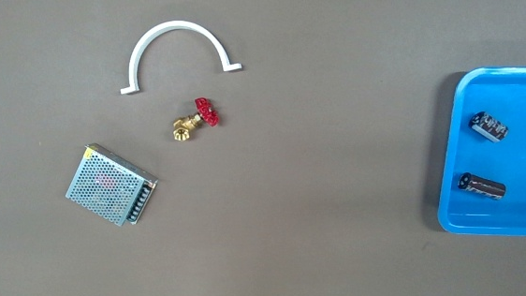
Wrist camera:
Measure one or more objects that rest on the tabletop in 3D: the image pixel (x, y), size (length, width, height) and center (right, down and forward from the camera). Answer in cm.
white curved plastic handle: [156, 31]; [19.4, 9.5, 2.4]; [-14.1, -15.1, 58.9] cm
brass valve with red handle: [182, 126]; [7.7, 4.8, 4.5]; [-11.3, -4.6, 59.2] cm
metal power supply: [105, 184]; [12.8, 11.0, 3.7]; [-25.8, 6.4, 60.6] cm

